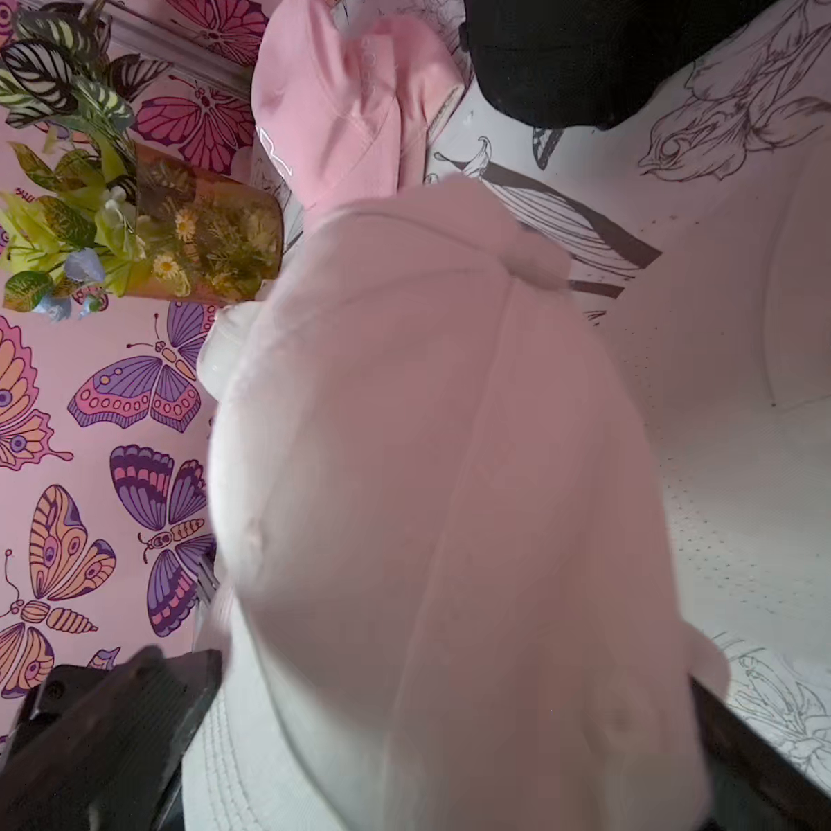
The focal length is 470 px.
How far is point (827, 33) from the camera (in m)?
0.18
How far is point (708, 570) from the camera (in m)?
0.21
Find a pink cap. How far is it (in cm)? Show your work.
Location: (352, 102)
Edges: (257, 132), (447, 50)
Size in the image = √((447 − 257)² + (132 − 50)²) = 207 px
Actual size ≈ 15.2 cm
Depth = focal length × actual size ÷ size in the image = 470 × 15.2 ÷ 207 = 34.5 cm
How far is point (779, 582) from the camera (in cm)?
18.8
